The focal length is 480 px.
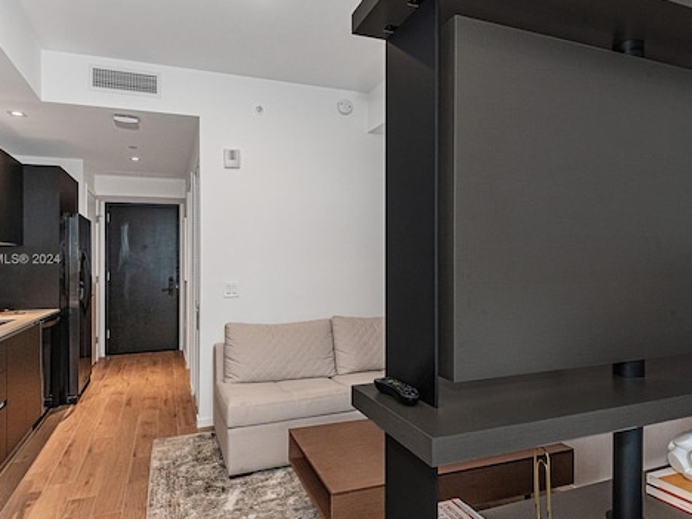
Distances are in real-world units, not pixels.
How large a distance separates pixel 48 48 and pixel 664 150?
362 centimetres

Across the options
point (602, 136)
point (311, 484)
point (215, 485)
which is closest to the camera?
point (602, 136)

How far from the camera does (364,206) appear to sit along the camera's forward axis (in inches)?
165

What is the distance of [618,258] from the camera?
1.06m

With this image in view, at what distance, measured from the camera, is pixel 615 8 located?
941mm

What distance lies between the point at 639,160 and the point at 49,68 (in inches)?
141

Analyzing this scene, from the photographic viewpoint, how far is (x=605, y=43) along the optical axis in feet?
3.58

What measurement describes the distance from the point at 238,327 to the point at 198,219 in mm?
962

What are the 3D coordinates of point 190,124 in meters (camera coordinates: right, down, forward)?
(-1.26, -1.08, 3.85)

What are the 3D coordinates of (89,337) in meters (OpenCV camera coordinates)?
(-2.70, 0.82, 5.01)

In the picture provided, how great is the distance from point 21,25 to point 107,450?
2752mm

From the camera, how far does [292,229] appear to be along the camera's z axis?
12.9ft

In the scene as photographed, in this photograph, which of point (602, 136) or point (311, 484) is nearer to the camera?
point (602, 136)

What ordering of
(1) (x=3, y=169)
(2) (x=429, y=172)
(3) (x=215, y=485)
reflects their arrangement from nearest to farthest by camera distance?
1. (2) (x=429, y=172)
2. (3) (x=215, y=485)
3. (1) (x=3, y=169)

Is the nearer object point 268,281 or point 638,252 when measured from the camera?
point 638,252

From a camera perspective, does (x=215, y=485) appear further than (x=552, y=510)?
Yes

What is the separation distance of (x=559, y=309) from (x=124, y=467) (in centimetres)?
303

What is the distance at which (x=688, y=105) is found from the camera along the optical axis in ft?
3.74

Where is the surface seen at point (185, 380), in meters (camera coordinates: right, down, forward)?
(-1.77, 1.34, 5.26)

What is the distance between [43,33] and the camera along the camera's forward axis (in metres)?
2.99

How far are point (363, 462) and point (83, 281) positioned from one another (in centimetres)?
374

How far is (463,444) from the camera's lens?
30.4 inches

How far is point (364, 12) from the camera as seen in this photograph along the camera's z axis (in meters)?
0.95
